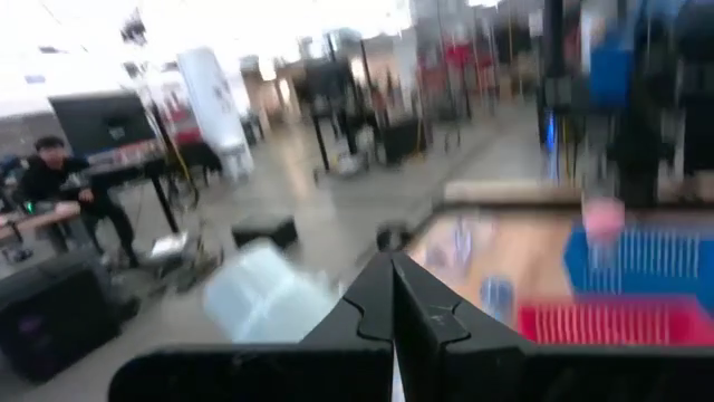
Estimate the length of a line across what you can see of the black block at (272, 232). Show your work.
Real size ≈ 59.3 cm
Opposite edges: (232, 232), (296, 232)
Apparent size = 296 - 232 = 64 px
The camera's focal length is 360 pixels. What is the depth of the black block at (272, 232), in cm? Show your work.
Distance from the camera = focal length * real size / apparent size = 360 * 59.3 / 64 = 333.6 cm
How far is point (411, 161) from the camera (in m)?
4.568
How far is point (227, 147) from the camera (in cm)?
501.2
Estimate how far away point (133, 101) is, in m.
2.874
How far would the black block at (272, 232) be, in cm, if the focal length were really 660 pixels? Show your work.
Distance from the camera = focal length * real size / apparent size = 660 * 59.3 / 64 = 611.5 cm
